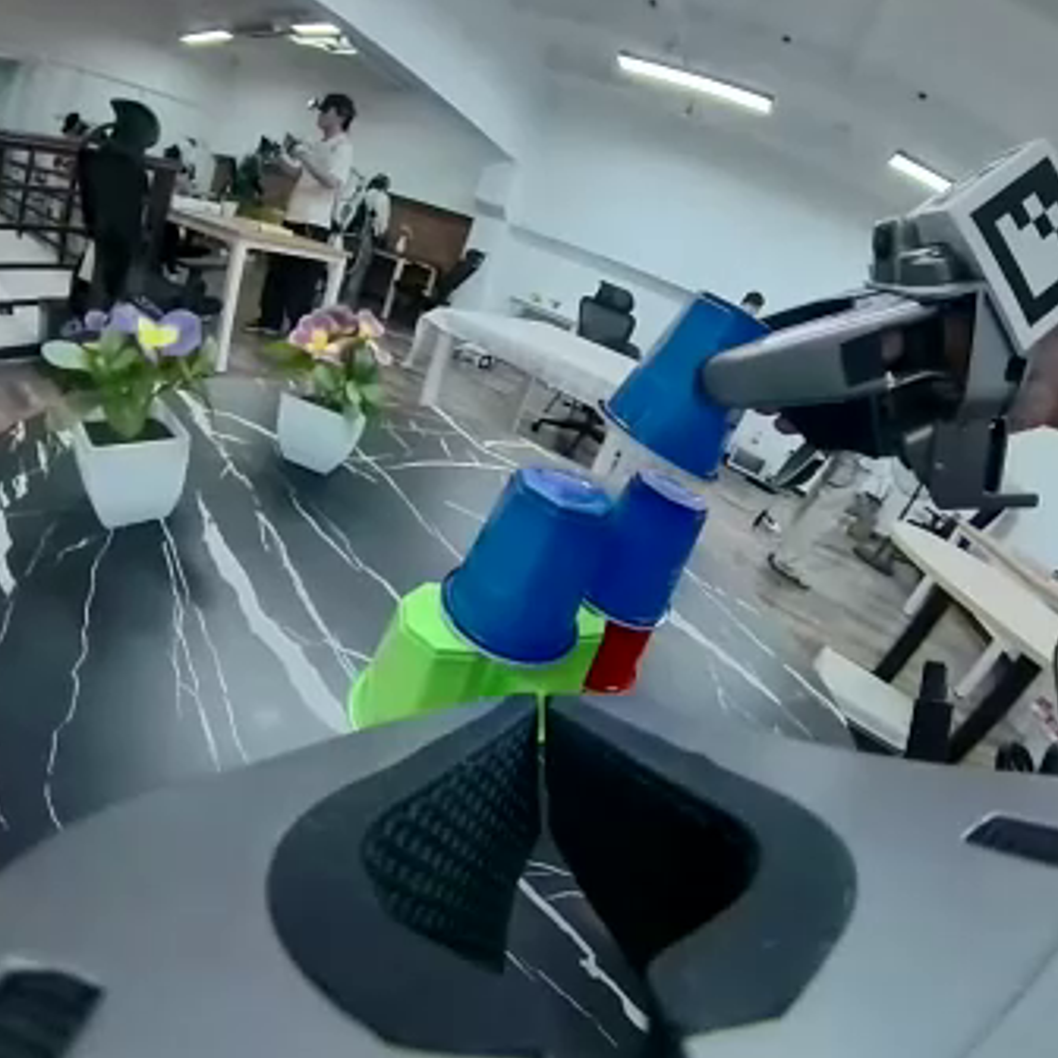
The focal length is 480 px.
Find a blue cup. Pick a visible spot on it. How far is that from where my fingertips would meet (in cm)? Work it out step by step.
Where the fingertips would meet: at (567, 685), depth ≈ 11.0 cm
Blue cup: at (517, 590), depth ≈ 20.6 cm
Forward = object depth − fingertip depth = 20.6 − 11.0 = 9.6 cm
Right of the fingertips ≈ -1.5 cm
Down from the fingertips ≈ 0.1 cm
Straight-line distance = √(forward² + right² + down²) = √(9.6² + (-1.5)² + 0.1²) = 9.7 cm
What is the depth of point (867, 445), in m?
0.233
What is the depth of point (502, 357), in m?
1.626
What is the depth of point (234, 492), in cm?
35.6
